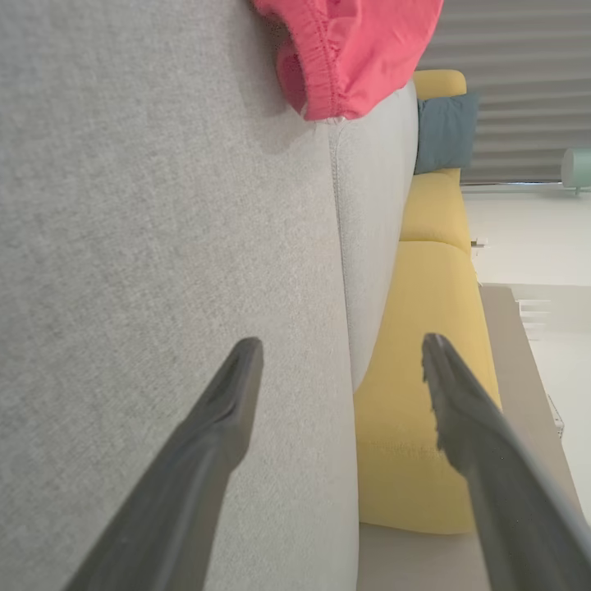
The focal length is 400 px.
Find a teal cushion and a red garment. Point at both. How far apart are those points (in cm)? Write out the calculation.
Teal cushion: at (448, 113), depth ~ 254.6 cm
Red garment: at (353, 48), depth ~ 21.8 cm
Offset across the image ~ 131.9 cm
Depth offset = 254.6 - 21.8 = 232.8 cm
Distance = sqrt(offset across the image**2 + depth offset**2) = sqrt(131.9**2 + 232.8**2) = 267.6 cm
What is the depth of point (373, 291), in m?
0.828
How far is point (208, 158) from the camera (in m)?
0.175
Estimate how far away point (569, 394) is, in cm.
172.5
